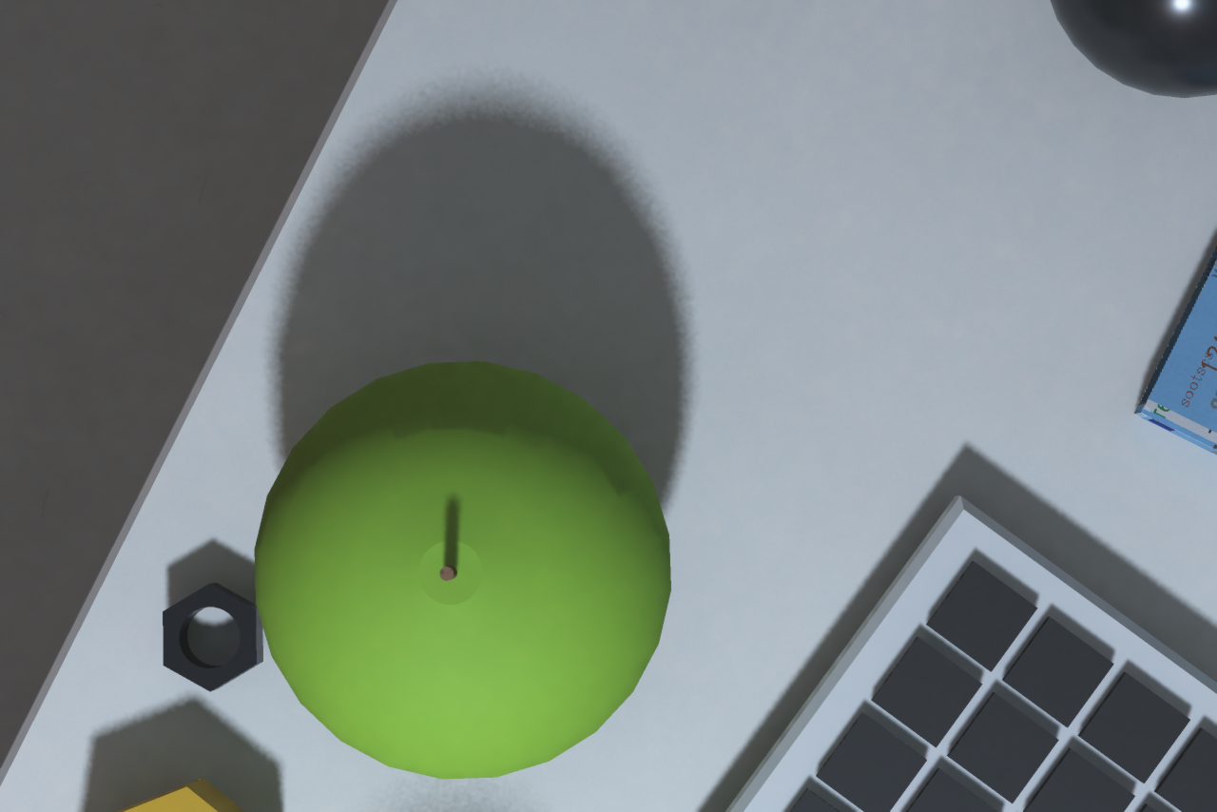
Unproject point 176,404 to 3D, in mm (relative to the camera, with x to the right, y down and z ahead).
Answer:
(-210, -1, 1349)

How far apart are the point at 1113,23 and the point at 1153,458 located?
0.096m

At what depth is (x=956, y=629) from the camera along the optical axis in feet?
1.843

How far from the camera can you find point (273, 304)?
0.583 m

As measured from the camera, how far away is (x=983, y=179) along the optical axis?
58.2cm

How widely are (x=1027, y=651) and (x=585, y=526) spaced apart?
10.5 centimetres

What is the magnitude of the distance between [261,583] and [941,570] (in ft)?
0.455

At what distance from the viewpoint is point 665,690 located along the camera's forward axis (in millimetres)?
579

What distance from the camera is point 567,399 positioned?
1.744 feet

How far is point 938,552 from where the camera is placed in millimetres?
565

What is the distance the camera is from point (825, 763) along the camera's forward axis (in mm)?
562

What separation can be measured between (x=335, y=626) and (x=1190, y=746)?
177 mm

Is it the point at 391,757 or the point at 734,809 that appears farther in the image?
the point at 734,809

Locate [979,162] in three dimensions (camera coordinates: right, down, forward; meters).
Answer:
(0.078, -0.051, 0.583)

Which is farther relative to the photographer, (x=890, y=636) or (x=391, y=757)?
(x=890, y=636)

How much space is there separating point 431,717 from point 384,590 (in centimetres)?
2.6

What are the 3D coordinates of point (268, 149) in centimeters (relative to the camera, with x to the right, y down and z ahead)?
(-16.6, -12.5, 135.4)

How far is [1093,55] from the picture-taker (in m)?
0.552

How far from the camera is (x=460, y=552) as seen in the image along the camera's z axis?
50.6 cm

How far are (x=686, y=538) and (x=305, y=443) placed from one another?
9.2 centimetres

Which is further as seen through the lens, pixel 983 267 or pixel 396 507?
pixel 983 267
